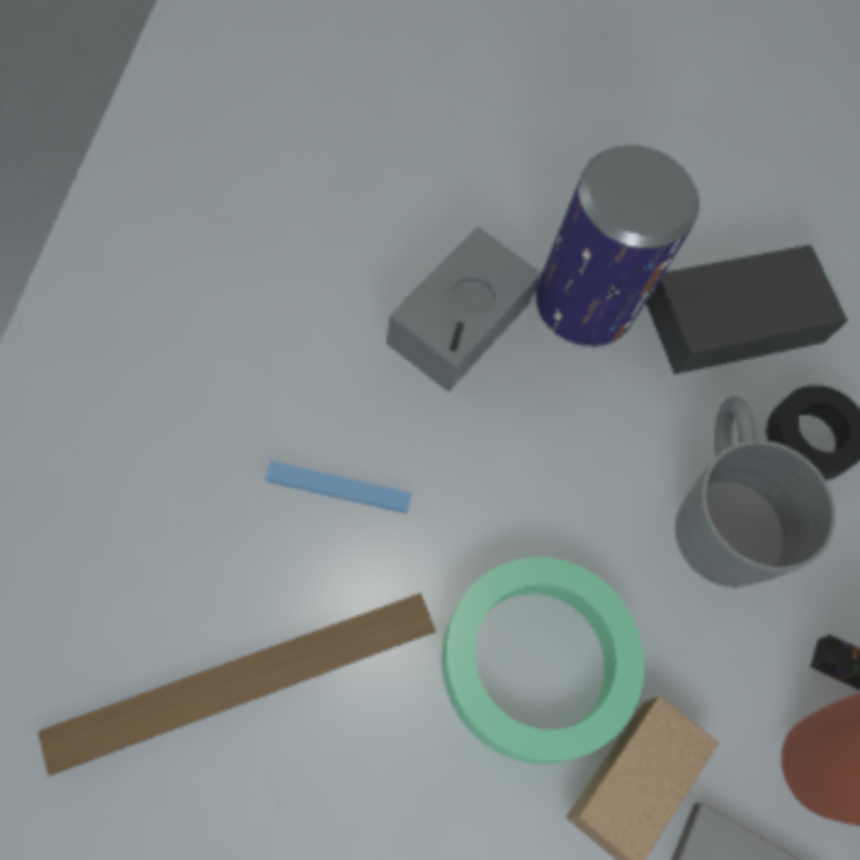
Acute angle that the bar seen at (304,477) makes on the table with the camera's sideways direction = 11°
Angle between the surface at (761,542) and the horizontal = 0°
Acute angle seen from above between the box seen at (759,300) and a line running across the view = 15°
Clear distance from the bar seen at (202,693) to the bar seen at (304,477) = 2 inches
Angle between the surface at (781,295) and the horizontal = 0°
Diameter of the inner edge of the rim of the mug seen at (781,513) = 3 inches
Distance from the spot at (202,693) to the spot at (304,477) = 5 inches
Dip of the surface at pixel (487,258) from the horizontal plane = 0°
